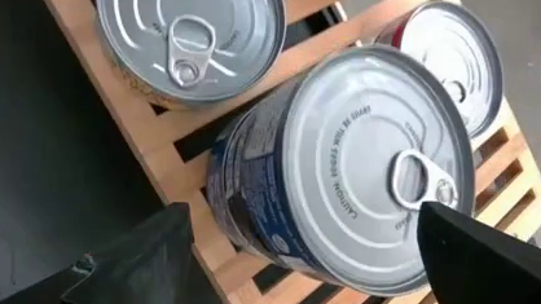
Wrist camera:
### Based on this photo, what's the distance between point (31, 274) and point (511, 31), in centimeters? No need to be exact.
approx. 211cm

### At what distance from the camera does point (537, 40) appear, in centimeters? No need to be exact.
approx. 194cm

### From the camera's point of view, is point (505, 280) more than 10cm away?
no

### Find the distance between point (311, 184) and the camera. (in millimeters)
approx. 136mm

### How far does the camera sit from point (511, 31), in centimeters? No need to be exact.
approx. 188cm

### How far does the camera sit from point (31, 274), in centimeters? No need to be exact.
approx. 33cm

